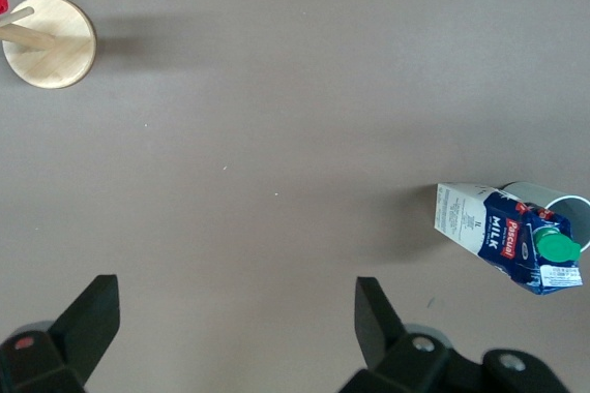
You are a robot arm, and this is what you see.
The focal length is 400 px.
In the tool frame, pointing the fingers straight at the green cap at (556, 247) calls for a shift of 0.311m right and 0.060m down.
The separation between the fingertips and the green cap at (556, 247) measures 0.396m.
